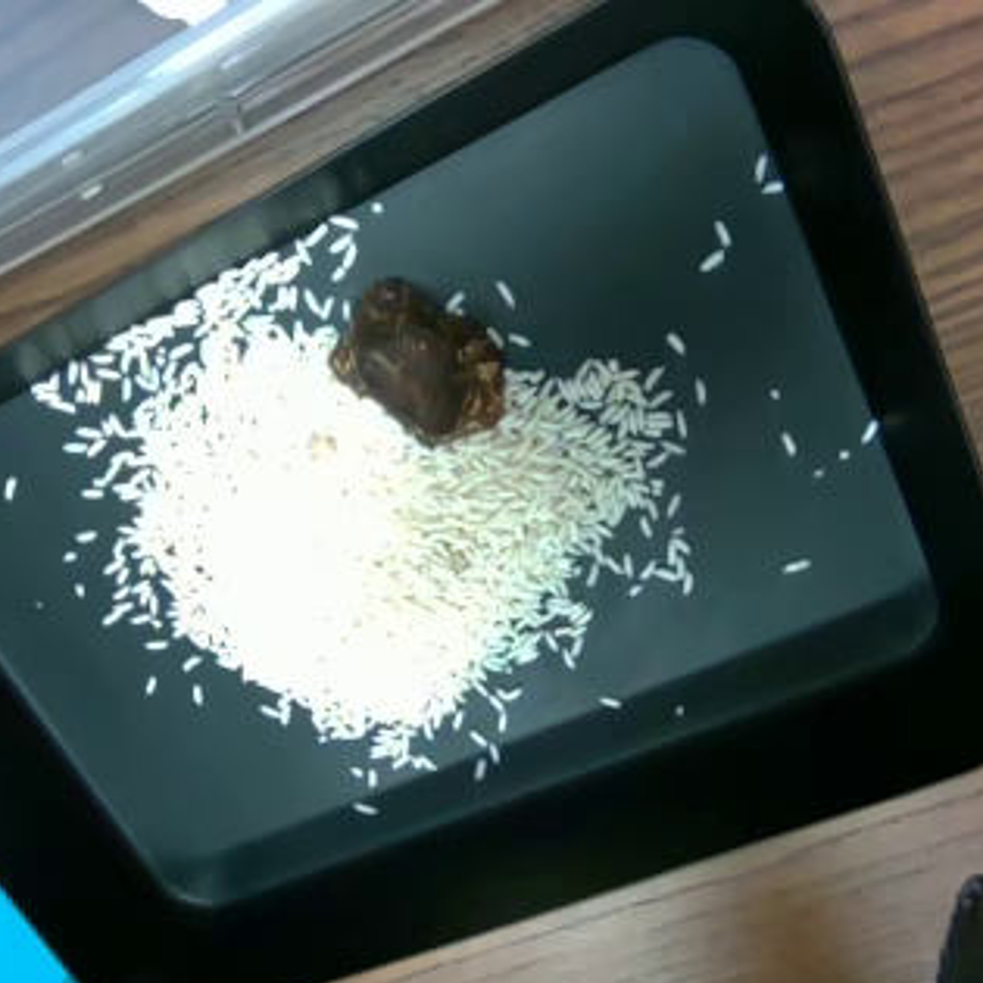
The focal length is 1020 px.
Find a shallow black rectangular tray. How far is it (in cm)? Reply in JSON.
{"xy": [188, 940], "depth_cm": 32.0}
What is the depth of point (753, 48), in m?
0.215
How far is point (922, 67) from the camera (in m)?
0.219
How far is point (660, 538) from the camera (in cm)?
26.4
